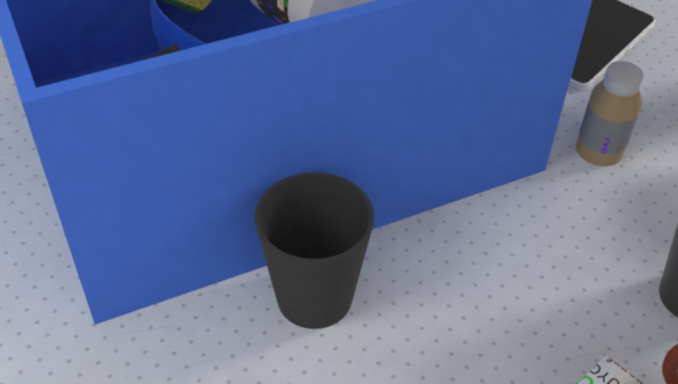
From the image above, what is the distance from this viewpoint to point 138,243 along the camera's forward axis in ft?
2.015

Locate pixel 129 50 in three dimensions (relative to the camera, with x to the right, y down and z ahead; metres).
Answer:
(-0.203, -0.137, 0.855)

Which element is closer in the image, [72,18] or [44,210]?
[44,210]

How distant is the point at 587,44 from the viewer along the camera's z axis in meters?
0.882

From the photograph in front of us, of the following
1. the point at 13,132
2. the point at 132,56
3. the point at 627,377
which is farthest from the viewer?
the point at 132,56

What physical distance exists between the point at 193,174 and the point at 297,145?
0.250 ft

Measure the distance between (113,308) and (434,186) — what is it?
0.886 feet

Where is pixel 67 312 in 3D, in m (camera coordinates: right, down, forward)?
(-0.205, 0.091, 0.662)

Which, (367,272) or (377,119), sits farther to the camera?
(367,272)

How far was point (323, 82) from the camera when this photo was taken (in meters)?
0.583

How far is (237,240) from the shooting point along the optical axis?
658 millimetres

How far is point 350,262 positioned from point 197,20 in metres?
0.309

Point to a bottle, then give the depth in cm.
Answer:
(611, 115), 73.5 cm

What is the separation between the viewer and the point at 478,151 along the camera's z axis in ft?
2.331

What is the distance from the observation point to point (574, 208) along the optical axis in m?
0.743

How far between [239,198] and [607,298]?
0.966 ft

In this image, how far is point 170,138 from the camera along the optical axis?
559mm

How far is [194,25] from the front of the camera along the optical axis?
78.3 cm
